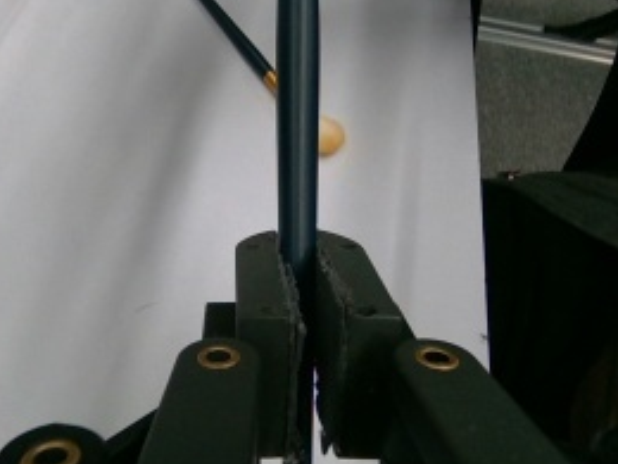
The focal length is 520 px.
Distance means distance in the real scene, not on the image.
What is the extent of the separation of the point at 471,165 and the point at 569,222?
0.12m

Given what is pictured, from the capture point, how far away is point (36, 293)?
0.633ft

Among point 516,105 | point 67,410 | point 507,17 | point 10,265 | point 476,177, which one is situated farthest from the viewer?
point 507,17

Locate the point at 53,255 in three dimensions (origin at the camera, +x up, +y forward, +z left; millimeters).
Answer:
(-10, 202, 105)

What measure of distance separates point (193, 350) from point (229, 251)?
146mm

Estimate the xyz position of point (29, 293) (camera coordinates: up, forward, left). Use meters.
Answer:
(-0.024, 0.192, 0.111)

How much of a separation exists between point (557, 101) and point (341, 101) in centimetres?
113.8

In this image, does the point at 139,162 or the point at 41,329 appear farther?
the point at 139,162

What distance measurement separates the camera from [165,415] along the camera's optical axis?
5.9 centimetres

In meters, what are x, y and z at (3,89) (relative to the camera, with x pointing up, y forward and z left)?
(0.071, 0.242, 0.152)

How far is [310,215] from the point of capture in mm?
98

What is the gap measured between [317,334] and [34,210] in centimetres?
17.0

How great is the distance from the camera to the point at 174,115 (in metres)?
0.25

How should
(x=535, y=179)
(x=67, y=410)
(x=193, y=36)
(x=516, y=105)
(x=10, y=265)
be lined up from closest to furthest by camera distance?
(x=67, y=410) → (x=10, y=265) → (x=193, y=36) → (x=535, y=179) → (x=516, y=105)

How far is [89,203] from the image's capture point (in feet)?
0.71

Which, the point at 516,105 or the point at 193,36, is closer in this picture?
the point at 193,36

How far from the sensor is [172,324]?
196 millimetres

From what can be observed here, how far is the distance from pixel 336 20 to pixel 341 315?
0.26 meters

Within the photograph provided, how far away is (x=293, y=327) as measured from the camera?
0.260 feet

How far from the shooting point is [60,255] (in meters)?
0.20

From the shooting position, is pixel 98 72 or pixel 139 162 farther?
pixel 98 72

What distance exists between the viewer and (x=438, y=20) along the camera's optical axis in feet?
1.03

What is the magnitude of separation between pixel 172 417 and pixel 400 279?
6.75 inches
